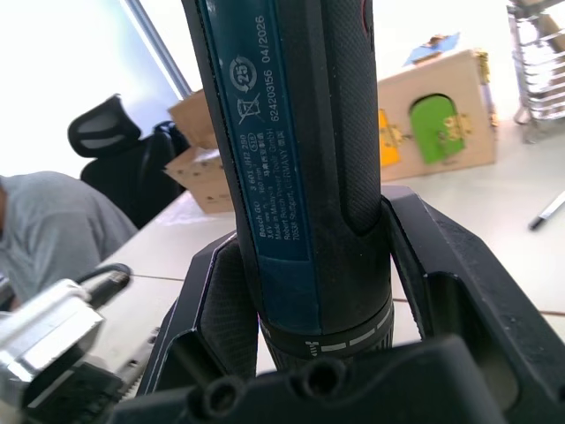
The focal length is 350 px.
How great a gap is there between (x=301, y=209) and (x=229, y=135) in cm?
1.9

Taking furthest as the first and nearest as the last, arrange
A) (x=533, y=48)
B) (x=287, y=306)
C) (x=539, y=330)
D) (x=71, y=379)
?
(x=533, y=48), (x=71, y=379), (x=287, y=306), (x=539, y=330)

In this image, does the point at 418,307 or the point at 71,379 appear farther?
the point at 71,379

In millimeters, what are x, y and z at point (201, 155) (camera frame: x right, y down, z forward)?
(-135, -89, 563)

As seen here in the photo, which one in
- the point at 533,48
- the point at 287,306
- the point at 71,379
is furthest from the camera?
the point at 533,48

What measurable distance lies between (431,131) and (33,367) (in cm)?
37.3

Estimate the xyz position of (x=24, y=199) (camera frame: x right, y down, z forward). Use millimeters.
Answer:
(-640, -28, 836)

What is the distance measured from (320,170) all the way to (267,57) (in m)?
0.021

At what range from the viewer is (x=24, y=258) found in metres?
0.844

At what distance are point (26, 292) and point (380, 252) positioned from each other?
3.439 ft

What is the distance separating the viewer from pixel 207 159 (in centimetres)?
54.1

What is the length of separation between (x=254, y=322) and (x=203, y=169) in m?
0.498

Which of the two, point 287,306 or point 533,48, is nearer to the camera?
point 287,306

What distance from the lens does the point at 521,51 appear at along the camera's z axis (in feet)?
1.044

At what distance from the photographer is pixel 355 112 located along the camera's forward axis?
0.063 m

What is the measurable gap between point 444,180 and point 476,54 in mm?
131

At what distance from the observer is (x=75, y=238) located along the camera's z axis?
0.869 metres

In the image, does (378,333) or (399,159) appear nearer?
(378,333)

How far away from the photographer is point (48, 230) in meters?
0.845

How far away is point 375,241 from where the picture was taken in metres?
0.075

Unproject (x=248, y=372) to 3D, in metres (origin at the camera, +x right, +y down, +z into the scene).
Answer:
(-0.007, 0.034, 0.072)

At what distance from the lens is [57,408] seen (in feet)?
0.564

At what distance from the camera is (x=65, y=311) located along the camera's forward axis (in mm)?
158
